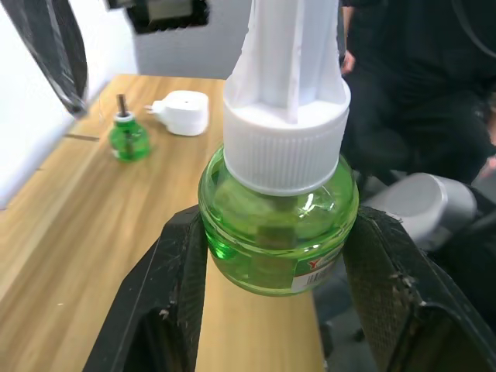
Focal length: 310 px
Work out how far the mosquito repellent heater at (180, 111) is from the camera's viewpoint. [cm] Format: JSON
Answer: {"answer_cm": 40.7}
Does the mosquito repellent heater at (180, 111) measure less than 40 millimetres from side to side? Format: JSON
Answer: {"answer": false}
